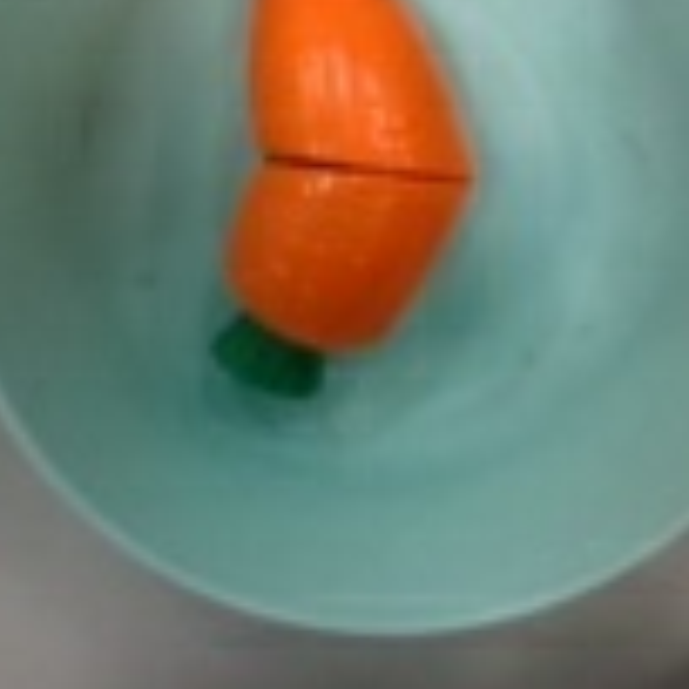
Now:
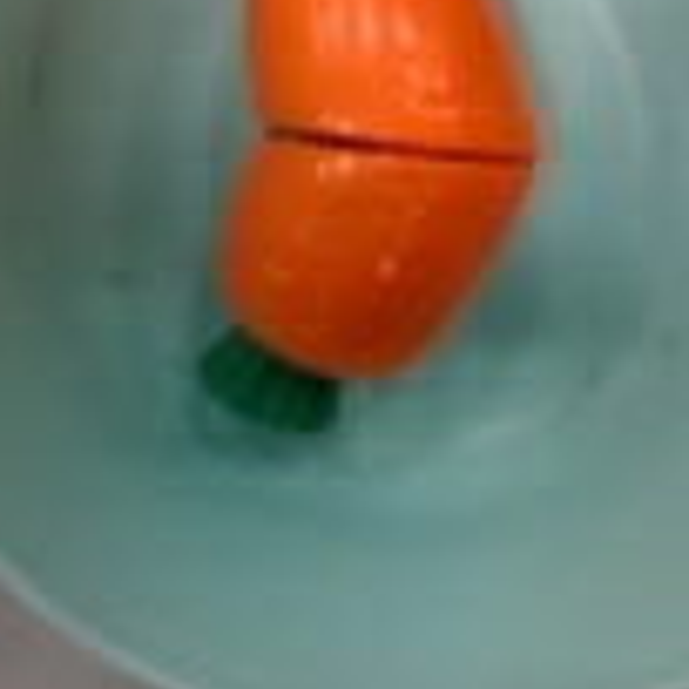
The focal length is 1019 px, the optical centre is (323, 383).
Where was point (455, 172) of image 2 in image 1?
[409, 188]
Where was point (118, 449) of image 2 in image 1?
[146, 412]
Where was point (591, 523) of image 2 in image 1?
[524, 470]
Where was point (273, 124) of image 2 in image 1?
[270, 152]
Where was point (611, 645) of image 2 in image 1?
[535, 555]
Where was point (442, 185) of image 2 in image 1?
[399, 198]
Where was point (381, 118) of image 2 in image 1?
[353, 147]
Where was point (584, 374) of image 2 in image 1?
[519, 355]
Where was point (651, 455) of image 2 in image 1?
[571, 416]
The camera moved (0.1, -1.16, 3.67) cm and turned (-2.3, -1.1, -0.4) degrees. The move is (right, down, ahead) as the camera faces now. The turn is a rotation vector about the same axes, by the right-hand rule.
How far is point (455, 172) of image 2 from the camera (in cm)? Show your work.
In image 1: (409, 188)
Lens distortion: small
Corrected for the turn = (409, 188) rotated by (2.3, 1.1, 0.4) degrees = (431, 146)
Parallax in y = 146 - 172 = -26 px
Pixels from centre = 146 - 383 = -237 px
Depth = (focal length × move down - pixels from centre × move ahead) / parallax = (1019 × (-1.16) - (-237) × 3.67) / (-26) = (-1182.04 - (-869.79)) / (-26) = -312.25 / (-26) = 12.0 cm
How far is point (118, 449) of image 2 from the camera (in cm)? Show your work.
In image 1: (146, 412)
Lens distortion: small
Corrected for the turn = (146, 412) rotated by (2.3, 1.1, 0.4) degrees = (166, 370)
Parallax in y = 370 - 449 = -79 px
Pixels from centre = 370 - 383 = -13 px
Depth = (focal length × move down - pixels from centre × move ahead) / parallax = (1019 × (-1.16) - (-13) × 3.67) / (-79) = (-1182.04 - (-47.71)) / (-79) = -1134.33 / (-79) = 14.4 cm
